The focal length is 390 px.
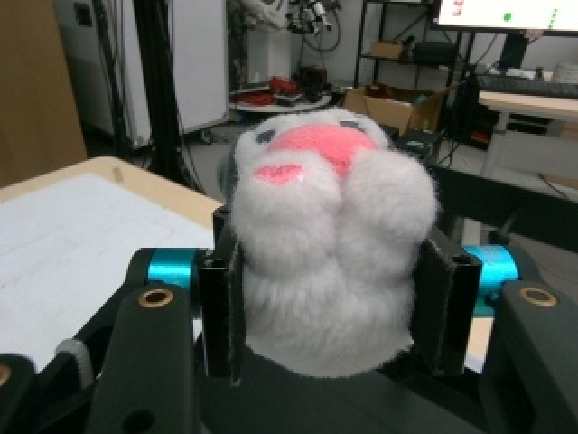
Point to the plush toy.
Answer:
(331, 235)

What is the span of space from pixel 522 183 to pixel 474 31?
1.116 m

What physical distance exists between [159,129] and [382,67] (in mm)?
2180

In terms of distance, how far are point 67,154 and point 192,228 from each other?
1.685m

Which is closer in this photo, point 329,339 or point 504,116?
point 329,339

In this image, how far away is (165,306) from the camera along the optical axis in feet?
0.220

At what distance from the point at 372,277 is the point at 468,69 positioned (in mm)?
2865

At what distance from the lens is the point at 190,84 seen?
232.2 centimetres

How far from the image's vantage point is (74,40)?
205.4 centimetres

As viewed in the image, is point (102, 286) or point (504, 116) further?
point (504, 116)

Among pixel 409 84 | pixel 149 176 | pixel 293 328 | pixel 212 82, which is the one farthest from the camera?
pixel 409 84

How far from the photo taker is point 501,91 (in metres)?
1.227

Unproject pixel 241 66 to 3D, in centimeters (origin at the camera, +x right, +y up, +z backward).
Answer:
(-36.8, 115.4, -298.8)

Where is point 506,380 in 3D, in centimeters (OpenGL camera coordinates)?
(3.9, -2.9, -7.1)

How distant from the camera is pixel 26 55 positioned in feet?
5.265

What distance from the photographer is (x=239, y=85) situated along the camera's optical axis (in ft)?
9.636

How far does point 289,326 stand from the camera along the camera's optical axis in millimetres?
80

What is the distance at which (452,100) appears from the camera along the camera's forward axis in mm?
2572
